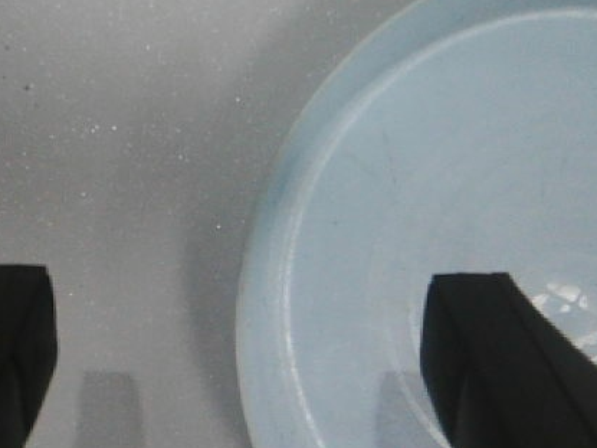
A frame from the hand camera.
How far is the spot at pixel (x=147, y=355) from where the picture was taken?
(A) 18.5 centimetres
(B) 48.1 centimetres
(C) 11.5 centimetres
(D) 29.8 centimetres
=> A
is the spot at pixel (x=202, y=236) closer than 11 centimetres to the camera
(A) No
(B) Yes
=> A
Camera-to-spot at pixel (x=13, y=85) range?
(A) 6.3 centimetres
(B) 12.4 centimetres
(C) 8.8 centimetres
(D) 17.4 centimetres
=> D
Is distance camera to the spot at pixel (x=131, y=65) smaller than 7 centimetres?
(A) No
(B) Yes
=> A
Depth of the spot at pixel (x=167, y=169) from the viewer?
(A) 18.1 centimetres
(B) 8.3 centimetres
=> A
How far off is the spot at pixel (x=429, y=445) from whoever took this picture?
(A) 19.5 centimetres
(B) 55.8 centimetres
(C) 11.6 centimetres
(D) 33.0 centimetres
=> A
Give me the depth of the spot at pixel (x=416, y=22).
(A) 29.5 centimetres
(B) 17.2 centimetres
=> B
